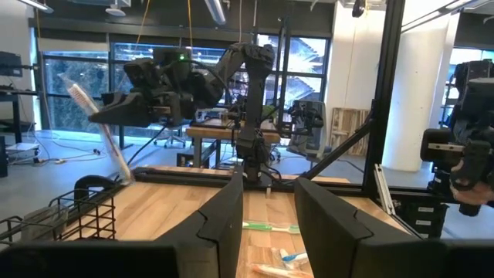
1. Determine how far the end effector tips are from the plastic-wrapped toothbrush located at (85, 101).
[A] 114.8 cm
[B] 63.8 cm
[C] 35.5 cm
C
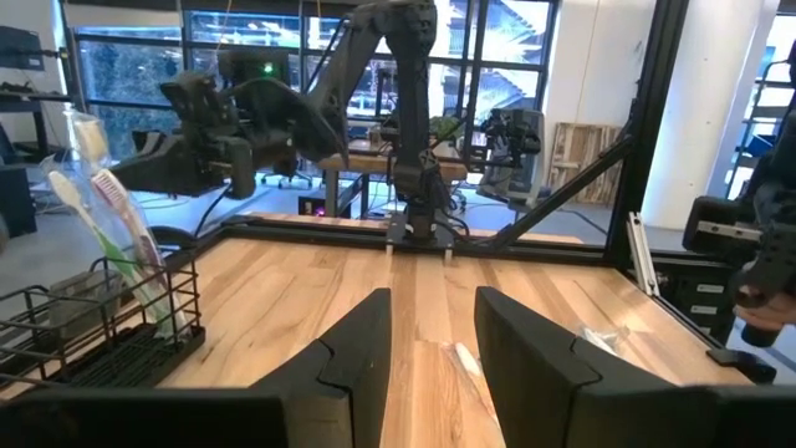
2. Determine how far the end effector tips are from the toothbrush located at (65, 188).
[A] 37.8 cm
[B] 56.1 cm
A
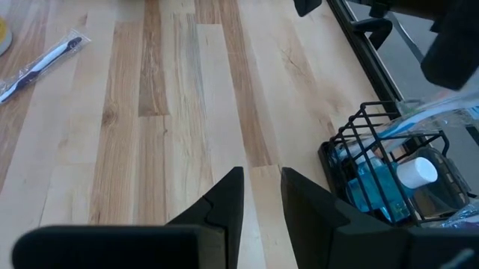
3. Determine how far the end effector tips are from the white cap located at (416, 171).
[A] 17.0 cm
[B] 8.0 cm
[C] 3.7 cm
A
